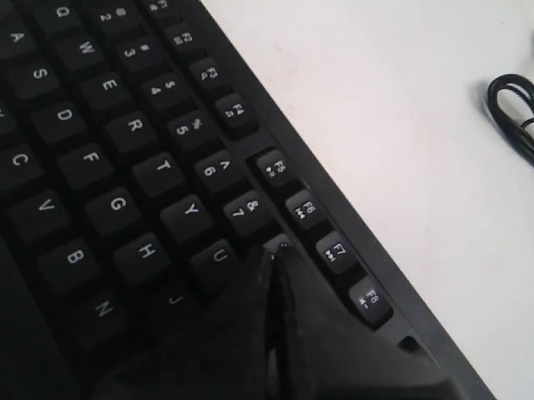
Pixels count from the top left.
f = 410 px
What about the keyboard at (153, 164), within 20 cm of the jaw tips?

yes

